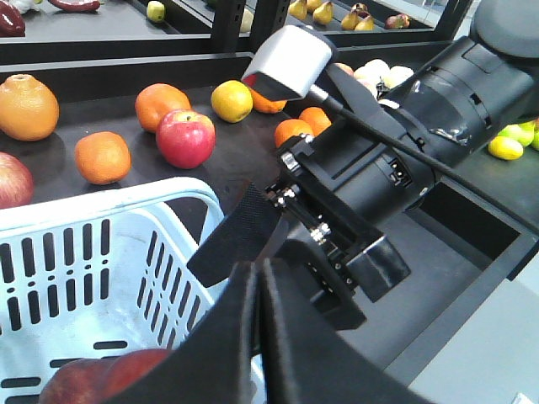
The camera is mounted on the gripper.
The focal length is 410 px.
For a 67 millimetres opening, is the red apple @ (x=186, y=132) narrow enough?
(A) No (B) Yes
(A)
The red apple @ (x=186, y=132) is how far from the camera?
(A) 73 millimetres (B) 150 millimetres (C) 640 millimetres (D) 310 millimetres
(C)
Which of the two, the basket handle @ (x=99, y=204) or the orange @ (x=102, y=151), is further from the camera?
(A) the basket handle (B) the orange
(B)
